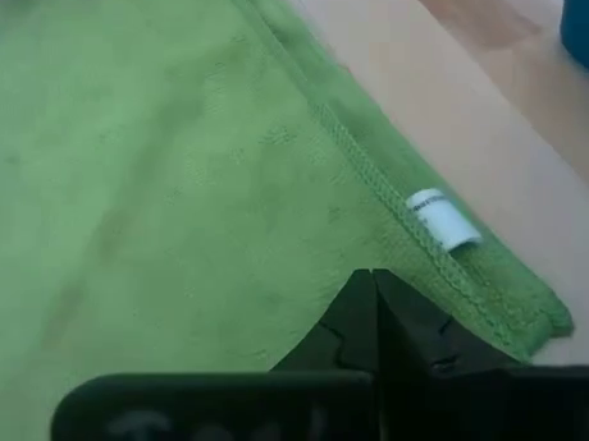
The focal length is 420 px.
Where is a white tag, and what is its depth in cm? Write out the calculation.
Position in the image: (453, 232)
Endpoints: (430, 232), (457, 208)
Size in pixels = √((457 - 430)² + (232 - 208)²) = 36 px
Actual size ≈ 1.1 cm
Depth = focal length × actual size / size in pixels = 420 × 1.1 / 36 = 12.8 cm
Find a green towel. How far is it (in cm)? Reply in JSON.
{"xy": [169, 171], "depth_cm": 15.0}
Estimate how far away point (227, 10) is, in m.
0.193
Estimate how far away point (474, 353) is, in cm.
6.3
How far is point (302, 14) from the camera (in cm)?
19.2
